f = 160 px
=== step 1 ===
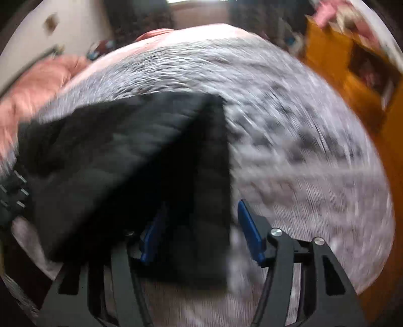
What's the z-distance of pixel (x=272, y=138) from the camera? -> It's 168 millimeters away.
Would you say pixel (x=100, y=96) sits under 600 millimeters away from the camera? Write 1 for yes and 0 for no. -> 1
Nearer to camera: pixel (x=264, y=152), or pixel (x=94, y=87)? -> Pixel (x=264, y=152) is closer.
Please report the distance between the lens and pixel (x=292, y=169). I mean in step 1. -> Looks like 146 millimeters.
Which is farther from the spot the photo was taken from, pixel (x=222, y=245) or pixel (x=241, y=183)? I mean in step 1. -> The more distant is pixel (x=241, y=183).
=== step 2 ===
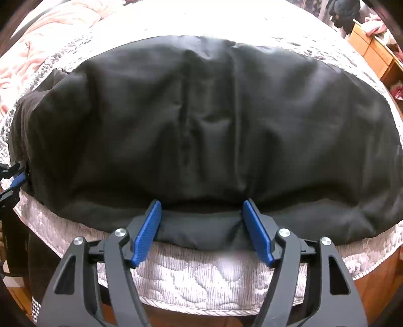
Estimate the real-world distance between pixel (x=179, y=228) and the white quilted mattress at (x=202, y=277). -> About 49 millimeters.
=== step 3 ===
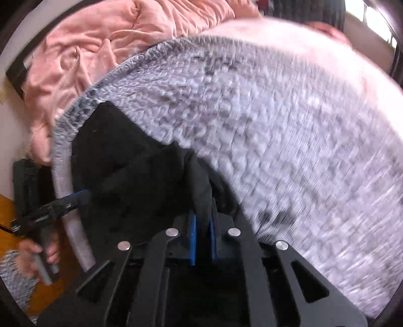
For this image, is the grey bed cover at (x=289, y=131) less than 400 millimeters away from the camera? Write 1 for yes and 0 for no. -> 1
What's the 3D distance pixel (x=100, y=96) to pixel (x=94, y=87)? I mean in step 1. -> Close to 141 millimeters.
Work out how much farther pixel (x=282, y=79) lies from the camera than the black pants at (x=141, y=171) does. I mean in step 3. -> About 93 millimeters further away.
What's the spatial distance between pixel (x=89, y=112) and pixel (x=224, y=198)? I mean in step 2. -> Roughly 142 millimeters in a straight line.
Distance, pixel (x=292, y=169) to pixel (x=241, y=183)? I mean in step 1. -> Just about 61 millimeters.
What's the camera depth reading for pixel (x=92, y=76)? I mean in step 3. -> Close to 307 millimeters.
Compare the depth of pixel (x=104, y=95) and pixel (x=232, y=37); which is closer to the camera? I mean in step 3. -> Pixel (x=104, y=95) is in front.
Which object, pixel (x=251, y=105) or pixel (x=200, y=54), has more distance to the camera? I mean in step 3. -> Looks like pixel (x=200, y=54).
